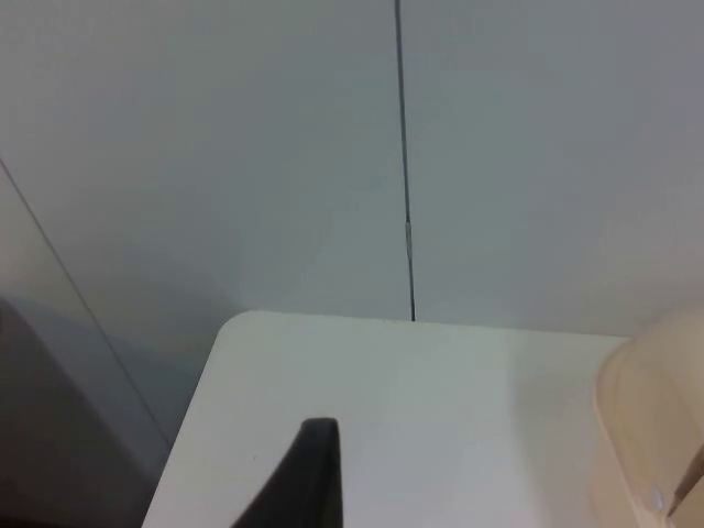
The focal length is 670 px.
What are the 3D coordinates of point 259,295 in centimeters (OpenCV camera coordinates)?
(-10.8, 2.2, 74.9)

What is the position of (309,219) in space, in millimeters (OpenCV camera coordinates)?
(-45, -54, 646)

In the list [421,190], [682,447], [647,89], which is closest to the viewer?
[682,447]

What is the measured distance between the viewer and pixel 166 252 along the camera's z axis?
71.7 cm

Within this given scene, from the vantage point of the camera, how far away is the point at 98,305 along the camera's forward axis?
81.0 cm

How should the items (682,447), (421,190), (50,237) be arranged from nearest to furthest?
(682,447), (421,190), (50,237)

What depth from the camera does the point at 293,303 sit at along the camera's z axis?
0.750m

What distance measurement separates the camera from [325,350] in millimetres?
727

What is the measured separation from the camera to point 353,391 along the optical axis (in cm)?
68.7

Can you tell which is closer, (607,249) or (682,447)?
(682,447)

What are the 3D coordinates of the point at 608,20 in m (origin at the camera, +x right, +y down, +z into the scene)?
(0.170, -0.172, 0.459)

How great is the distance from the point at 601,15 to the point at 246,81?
0.266 meters

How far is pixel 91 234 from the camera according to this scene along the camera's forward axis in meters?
0.713

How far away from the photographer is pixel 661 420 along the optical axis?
433 millimetres

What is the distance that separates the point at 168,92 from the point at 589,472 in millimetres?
489

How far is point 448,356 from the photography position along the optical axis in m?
0.708

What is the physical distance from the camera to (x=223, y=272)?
72.8 centimetres

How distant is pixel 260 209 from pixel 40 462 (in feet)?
2.715

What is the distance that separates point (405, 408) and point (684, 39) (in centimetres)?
39.7

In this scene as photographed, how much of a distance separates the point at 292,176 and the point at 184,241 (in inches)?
6.28

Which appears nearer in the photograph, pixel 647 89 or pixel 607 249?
pixel 647 89

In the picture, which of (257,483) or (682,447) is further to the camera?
(257,483)

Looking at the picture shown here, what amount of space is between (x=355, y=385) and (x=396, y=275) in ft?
0.395
